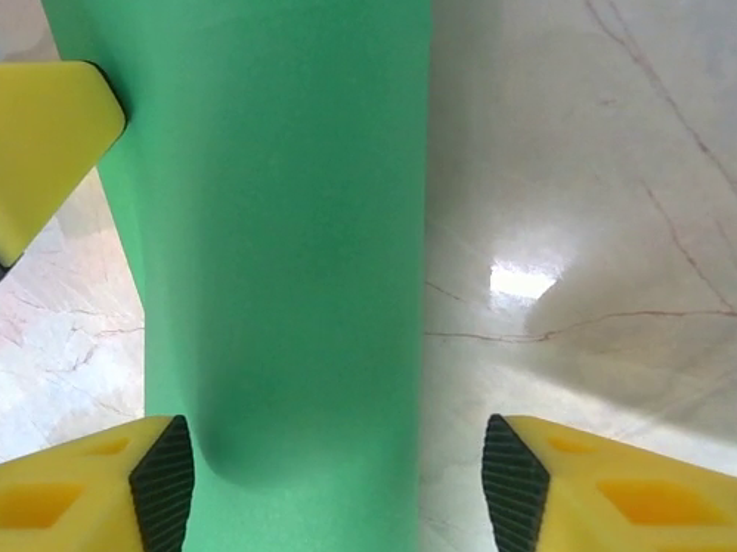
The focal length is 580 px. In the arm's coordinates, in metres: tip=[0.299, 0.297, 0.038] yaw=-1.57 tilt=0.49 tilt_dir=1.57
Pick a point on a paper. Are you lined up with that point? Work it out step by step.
Paper: pixel (291, 239)
Spot straight below the gripper: (360, 409)
Gap right in the picture ~ -0.012 m
Gap up in the picture ~ 0.030 m
Picture right, in the arm's axes = (cos(yaw), sin(yaw)) = (cos(-1.57), sin(-1.57)) = (0.001, -1.000)
Picture up, in the arm's axes = (-sin(yaw), cos(yaw)) = (1.000, 0.001)
Move = gap right * picture right + gap up * picture up = -0.012 * (0.001, -1.000) + 0.030 * (1.000, 0.001) = (0.030, 0.012) m
Target = tip + move = (0.299, 0.297) + (0.030, 0.012) = (0.329, 0.309) m
Length of the move = sqrt(0.030**2 + 0.012**2) = 0.032 m
Lined up (within 0.02 m)? 0.032 >= 0.02, so no
